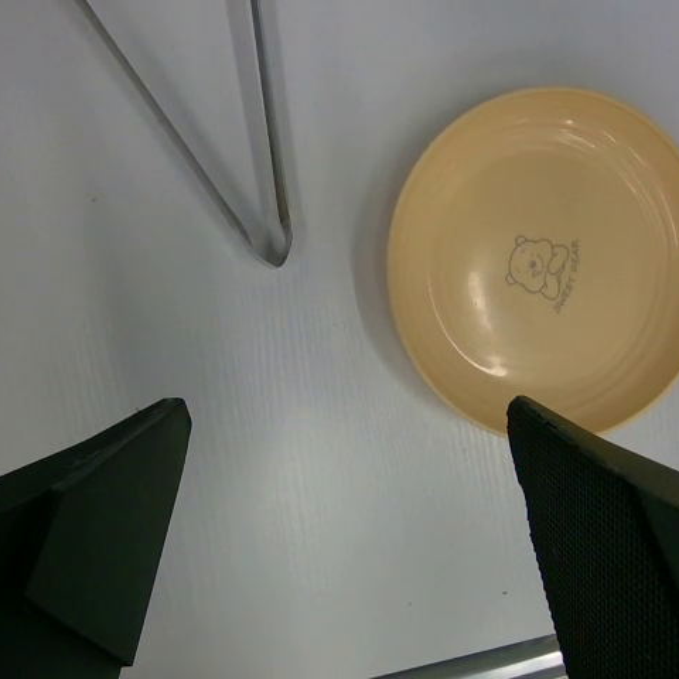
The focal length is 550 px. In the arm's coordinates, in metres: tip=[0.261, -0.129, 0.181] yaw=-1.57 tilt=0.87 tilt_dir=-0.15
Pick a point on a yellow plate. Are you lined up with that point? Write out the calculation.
Yellow plate: at (553, 241)
Spot straight below the gripper: (298, 369)
Gap right in the image ≈ 0.151 m
Gap up in the image ≈ 0.074 m
Image right, in the arm's axes = (cos(yaw), sin(yaw)) = (cos(-1.57), sin(-1.57)) = (0.001, -1.000)
Image up, in the arm's axes = (-sin(yaw), cos(yaw)) = (1.000, 0.001)
Move = gap right · image right + gap up · image up = 0.151 · (0.001, -1.000) + 0.074 · (1.000, 0.001) = (0.074, -0.151) m
Goal = tip + move = (0.261, -0.129) + (0.074, -0.151) = (0.335, -0.280) m
Distance to move = √(0.074² + (-0.151)²) = 0.168 m
Lined up (within 0.02 m)? 0.168 ≥ 0.02, so no
